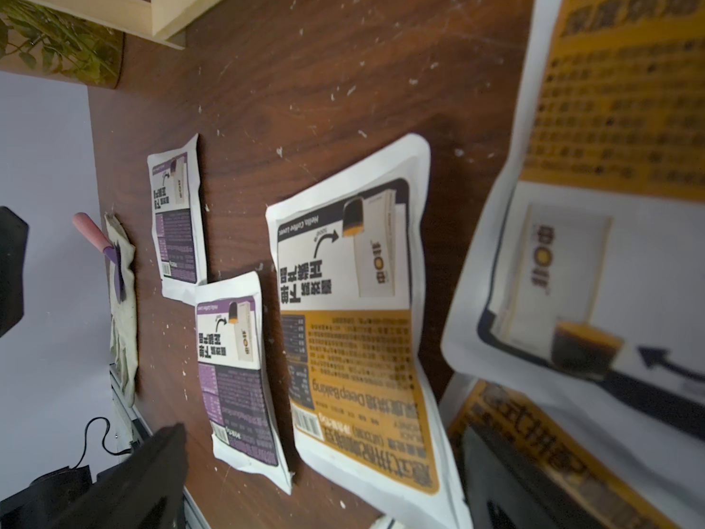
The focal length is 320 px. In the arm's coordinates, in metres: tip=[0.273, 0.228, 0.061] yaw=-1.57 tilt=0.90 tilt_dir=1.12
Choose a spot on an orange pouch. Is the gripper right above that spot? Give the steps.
Orange pouch: at (358, 352)
Going straight down, the gripper lands at: (372, 409)
Offset right in the image ~ -0.006 m
Offset up in the image ~ 0.018 m
Image right, in the arm's axes = (cos(yaw), sin(yaw)) = (cos(-1.57), sin(-1.57)) = (0.001, -1.000)
Image up, in the arm's axes = (-sin(yaw), cos(yaw)) = (1.000, 0.001)
Move = offset right * image right + offset up * image up = -0.006 * (0.001, -1.000) + 0.018 * (1.000, 0.001) = (0.018, 0.006) m
Target = tip + move = (0.273, 0.228) + (0.018, 0.006) = (0.291, 0.234) m
Distance to move = sqrt(0.018**2 + 0.006**2) = 0.019 m
Lined up (within 0.02 m)? 0.019 < 0.02, so yes
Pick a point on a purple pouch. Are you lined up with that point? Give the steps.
Purple pouch: at (240, 372)
Going straight down, the gripper lands at: (372, 409)
Offset right in the image ~ -0.105 m
Offset up in the image ~ -0.025 m (as if seen from straight overhead; perspective puts the point's pixel above the landing spot)
Image right, in the arm's axes = (cos(yaw), sin(yaw)) = (cos(-1.57), sin(-1.57)) = (0.001, -1.000)
Image up, in the arm's axes = (-sin(yaw), cos(yaw)) = (1.000, 0.001)
Move = offset right * image right + offset up * image up = -0.105 * (0.001, -1.000) + (-0.025) * (1.000, 0.001) = (-0.025, 0.105) m
Target = tip + move = (0.273, 0.228) + (-0.025, 0.105) = (0.248, 0.333) m
Distance to move = sqrt((-0.025)**2 + 0.105**2) = 0.108 m
Lined up (within 0.02 m)? 0.108 >= 0.02, so no
